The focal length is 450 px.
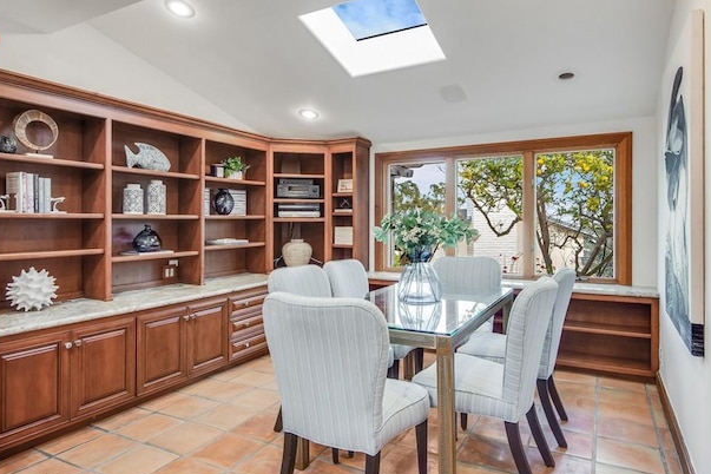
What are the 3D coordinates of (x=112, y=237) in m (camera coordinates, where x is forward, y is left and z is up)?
(3.52, 1.93, -0.01)

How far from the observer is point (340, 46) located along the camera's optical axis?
354 cm

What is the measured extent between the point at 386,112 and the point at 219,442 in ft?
10.1

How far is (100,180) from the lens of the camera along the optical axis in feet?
10.3

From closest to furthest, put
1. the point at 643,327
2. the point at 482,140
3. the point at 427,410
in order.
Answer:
the point at 427,410 → the point at 643,327 → the point at 482,140

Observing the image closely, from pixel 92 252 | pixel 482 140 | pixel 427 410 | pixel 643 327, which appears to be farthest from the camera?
pixel 482 140

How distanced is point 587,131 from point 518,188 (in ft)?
2.51

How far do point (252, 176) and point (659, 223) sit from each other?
12.1ft

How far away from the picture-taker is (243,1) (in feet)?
9.45

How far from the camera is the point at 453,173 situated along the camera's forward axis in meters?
4.67

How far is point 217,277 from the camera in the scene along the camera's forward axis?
14.3 ft

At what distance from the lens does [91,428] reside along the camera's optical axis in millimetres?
2756

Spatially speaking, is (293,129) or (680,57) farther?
(293,129)

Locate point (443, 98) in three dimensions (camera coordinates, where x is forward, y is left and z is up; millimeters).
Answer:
(3845, -756, 1185)

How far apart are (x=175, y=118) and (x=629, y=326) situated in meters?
4.15

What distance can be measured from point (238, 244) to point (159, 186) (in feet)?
3.12

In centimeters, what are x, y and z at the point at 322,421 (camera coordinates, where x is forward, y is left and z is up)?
(177, 13, -74)

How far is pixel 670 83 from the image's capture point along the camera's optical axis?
269 cm

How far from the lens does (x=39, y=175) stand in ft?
9.96

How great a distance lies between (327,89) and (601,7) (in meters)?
2.08

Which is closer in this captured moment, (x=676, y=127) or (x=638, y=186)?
(x=676, y=127)

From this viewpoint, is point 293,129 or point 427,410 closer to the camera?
point 427,410

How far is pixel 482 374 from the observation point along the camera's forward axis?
89.7 inches
